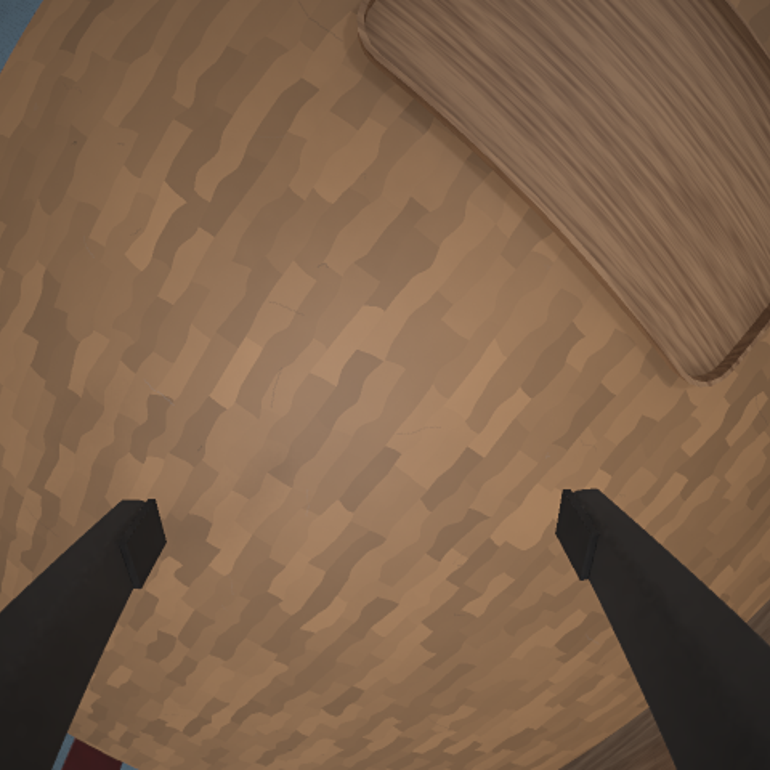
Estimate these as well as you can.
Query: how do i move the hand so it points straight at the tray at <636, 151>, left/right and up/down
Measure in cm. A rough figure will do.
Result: 15 to the right, 11 up
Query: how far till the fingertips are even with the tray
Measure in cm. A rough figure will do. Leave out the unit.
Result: 18
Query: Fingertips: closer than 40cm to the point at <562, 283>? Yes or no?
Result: yes
